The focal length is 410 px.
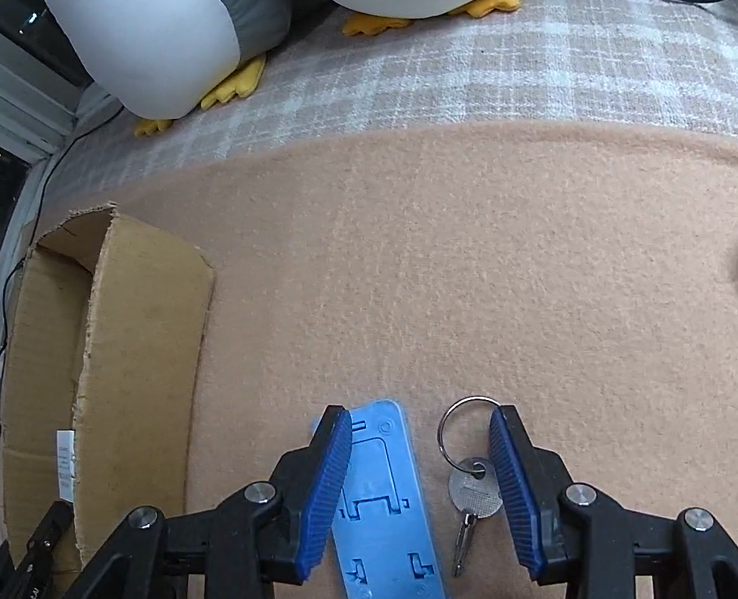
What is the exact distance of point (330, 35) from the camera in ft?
0.748

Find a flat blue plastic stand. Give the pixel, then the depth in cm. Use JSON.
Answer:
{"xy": [388, 513], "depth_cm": 12.4}

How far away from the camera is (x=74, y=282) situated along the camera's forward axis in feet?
0.816

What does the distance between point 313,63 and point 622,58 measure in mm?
178

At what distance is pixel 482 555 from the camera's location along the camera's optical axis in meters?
0.112

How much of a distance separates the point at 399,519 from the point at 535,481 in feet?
0.209

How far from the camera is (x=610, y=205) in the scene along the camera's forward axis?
0.406ft

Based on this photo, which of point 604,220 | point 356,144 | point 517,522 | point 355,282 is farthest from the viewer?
point 356,144

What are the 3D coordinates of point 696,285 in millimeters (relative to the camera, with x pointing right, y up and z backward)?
(109, 6, -103)

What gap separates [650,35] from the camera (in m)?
0.133

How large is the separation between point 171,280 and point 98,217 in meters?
0.049

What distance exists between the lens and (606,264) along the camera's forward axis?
0.393ft

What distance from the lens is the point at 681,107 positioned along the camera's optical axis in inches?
4.68

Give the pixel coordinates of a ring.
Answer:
(440, 428)

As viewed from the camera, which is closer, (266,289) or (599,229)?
(599,229)

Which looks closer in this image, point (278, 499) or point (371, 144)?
point (278, 499)

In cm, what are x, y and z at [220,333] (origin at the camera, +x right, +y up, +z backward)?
(-7.2, -1.6, -18.6)

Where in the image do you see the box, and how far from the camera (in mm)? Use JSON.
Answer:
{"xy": [109, 368], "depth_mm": 133}

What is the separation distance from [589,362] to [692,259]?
0.176ft

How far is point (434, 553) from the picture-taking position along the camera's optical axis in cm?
11.3
